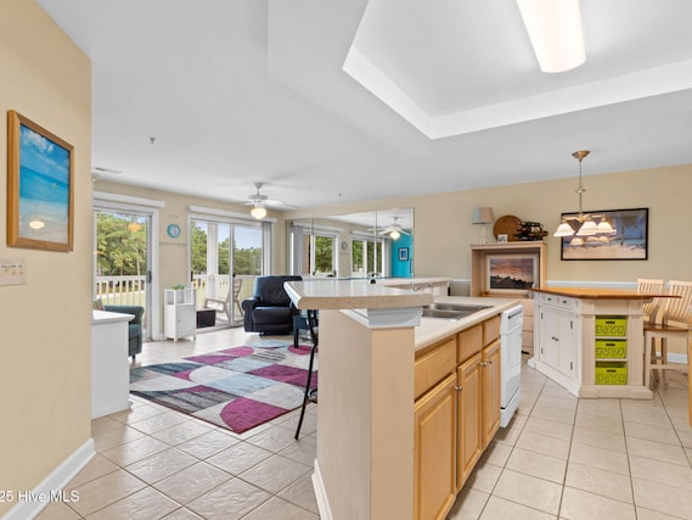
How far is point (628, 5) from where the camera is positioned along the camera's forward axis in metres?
1.79

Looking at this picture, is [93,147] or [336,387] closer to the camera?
[336,387]

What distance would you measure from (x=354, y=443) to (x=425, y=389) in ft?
1.04

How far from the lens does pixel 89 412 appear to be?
2.34 meters

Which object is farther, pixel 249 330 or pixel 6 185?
pixel 249 330

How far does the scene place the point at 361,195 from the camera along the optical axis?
6545 millimetres

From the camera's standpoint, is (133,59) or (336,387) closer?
(336,387)

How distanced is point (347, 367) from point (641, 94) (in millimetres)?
2627

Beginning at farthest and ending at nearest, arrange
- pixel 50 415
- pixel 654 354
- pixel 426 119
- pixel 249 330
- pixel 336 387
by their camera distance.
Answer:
pixel 249 330 > pixel 654 354 > pixel 426 119 > pixel 50 415 > pixel 336 387

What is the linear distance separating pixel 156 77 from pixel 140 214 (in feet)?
12.8

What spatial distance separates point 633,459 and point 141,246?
632 cm

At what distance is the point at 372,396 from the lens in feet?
3.75

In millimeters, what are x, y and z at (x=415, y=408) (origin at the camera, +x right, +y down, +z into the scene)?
(240, 511, 1282)

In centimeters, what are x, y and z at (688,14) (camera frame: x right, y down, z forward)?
(174, -124, 184)

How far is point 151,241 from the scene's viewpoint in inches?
235

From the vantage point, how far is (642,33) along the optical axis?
200cm

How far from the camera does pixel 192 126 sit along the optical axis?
3.32 m

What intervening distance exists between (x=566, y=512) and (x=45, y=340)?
2.69 m

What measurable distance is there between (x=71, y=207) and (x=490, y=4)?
8.04 ft

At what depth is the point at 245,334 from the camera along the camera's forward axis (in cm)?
643

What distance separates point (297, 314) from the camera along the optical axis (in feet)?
19.3

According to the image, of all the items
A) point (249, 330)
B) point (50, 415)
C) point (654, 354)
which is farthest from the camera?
point (249, 330)

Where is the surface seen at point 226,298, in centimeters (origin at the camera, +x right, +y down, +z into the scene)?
(-223, 73, 711)
